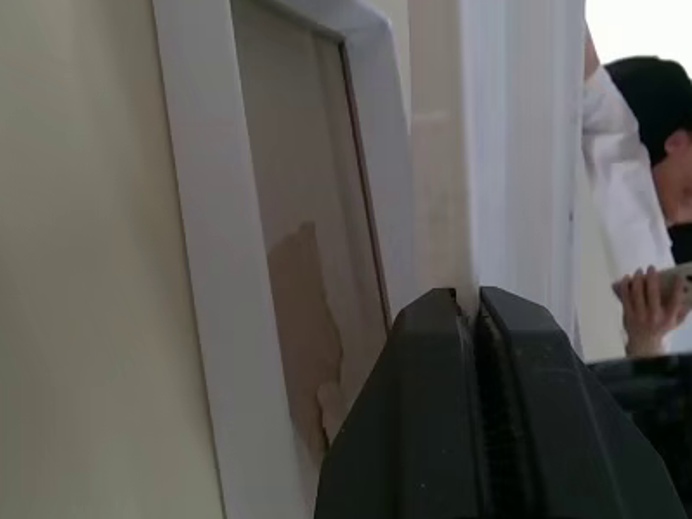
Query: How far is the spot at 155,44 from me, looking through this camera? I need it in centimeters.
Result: Depth: 18 cm.
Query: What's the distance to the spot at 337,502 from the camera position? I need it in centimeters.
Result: Somewhere near 6 cm.
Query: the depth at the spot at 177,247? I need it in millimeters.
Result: Looks like 170 mm.
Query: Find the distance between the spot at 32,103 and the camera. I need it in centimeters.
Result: I'd estimate 14 cm.
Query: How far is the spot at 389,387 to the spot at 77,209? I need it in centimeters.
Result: Roughly 10 cm.
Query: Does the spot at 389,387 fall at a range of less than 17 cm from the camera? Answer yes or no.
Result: Yes
